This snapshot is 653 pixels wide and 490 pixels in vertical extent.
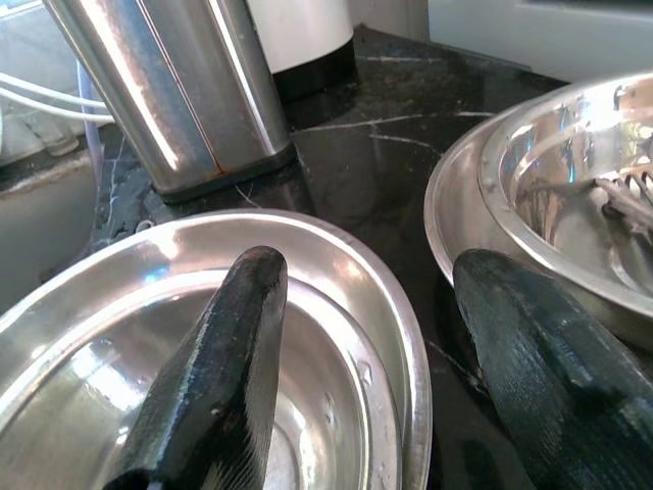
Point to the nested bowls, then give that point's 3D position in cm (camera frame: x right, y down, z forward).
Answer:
[393, 315], at (2.1, 2.3, 12.4)

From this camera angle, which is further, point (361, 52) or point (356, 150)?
point (361, 52)

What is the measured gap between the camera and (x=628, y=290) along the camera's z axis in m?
0.100

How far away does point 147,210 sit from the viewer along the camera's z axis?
0.969 ft

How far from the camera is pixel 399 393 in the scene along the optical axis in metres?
0.106

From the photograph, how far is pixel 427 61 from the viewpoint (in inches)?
15.24

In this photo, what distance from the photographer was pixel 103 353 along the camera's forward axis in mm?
161

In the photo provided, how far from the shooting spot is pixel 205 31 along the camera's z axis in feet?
0.766

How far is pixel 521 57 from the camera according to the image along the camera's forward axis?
1.214 feet

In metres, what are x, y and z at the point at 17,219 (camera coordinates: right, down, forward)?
(-0.327, -0.021, 0.435)

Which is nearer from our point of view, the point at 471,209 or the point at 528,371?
the point at 528,371

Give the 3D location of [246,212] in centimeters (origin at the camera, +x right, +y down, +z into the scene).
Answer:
(-3.5, -1.2, 18.6)

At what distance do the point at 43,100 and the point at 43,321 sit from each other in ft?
1.027

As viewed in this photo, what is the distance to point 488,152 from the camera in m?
0.156

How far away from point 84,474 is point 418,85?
34.1 centimetres

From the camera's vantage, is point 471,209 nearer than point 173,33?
Yes

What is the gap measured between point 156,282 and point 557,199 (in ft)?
0.566

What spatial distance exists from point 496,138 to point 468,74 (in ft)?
0.683
